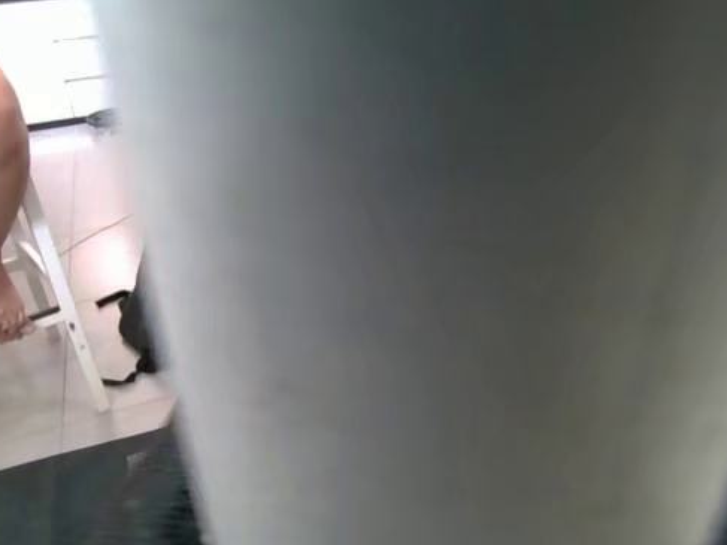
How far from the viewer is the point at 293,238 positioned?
0.051 metres

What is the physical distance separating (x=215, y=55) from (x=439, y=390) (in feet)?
0.108

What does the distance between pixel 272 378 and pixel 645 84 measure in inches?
1.51

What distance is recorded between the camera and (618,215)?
4.7 cm

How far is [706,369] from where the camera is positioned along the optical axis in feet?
0.172

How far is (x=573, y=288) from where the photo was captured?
0.048 metres

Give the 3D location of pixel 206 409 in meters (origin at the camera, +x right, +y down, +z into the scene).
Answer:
(-0.016, 0.014, 0.060)

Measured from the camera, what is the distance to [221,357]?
5.7 cm

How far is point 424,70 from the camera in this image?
0.044 meters

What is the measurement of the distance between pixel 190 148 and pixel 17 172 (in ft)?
3.275

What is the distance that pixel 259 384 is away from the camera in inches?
2.19

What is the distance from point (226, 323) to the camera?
55mm

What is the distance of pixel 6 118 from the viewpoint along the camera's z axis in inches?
34.28

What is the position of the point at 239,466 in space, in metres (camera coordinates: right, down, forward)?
(-0.012, 0.019, 0.060)

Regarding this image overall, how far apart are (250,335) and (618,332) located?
31 millimetres

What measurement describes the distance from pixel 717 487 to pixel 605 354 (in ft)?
0.072

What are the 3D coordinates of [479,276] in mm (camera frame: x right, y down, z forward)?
(9, 0, 48)
